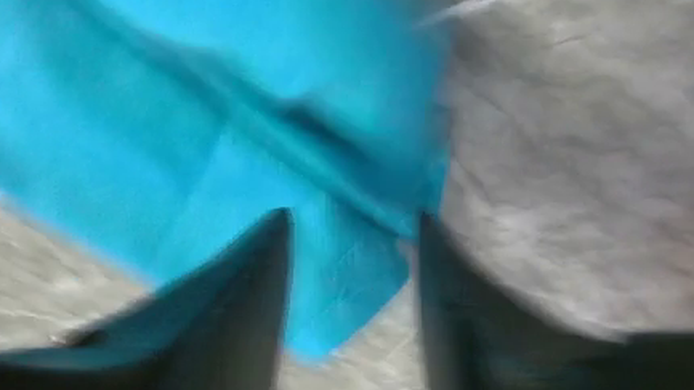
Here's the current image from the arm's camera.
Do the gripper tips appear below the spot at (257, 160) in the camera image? yes
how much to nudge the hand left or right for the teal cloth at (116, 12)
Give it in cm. left 5.4 cm
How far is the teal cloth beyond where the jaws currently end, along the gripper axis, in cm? 3.4 cm
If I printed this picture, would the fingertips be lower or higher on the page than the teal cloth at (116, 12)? lower
